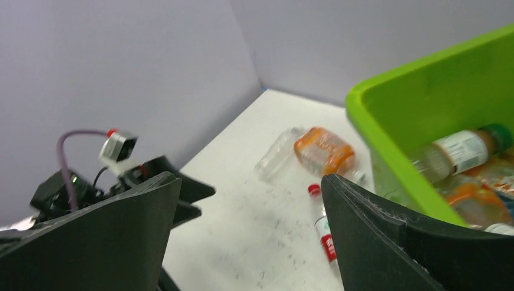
Q: Was the camera aimed too far left to have the green cap at pixel column 497, row 130 centred?
A: Yes.
Q: If I flick the green cap at pixel column 497, row 130 sideways toward whichever left-or-right border of the image is closest, does it go right or left?
A: Right.
